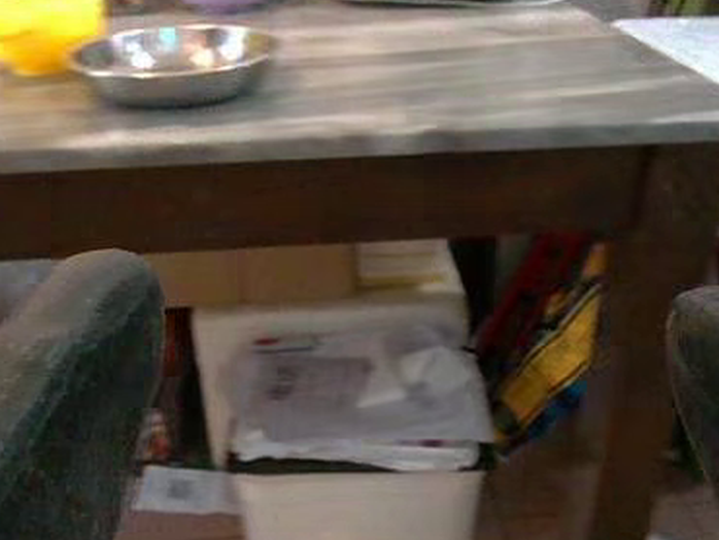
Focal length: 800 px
1. Tell me which of pixel (49, 428) and pixel (278, 65) is more distant from the lens.
(1) pixel (49, 428) (2) pixel (278, 65)
(2) pixel (278, 65)
2. I'd like to know which is nearer the camera: pixel (535, 80) or pixel (28, 535).
(1) pixel (535, 80) (2) pixel (28, 535)
(2) pixel (28, 535)
3. Any idea how far pixel (424, 216) is from pixel (39, 96)?
(1) 16.7 inches (2) 11.8 inches
(2) 11.8 inches
4. What's the z-distance of pixel (424, 216) from the camera?
(1) 22.1 inches (2) 11.2 inches (3) 85.9 inches (4) 43.6 inches
(1) 22.1 inches
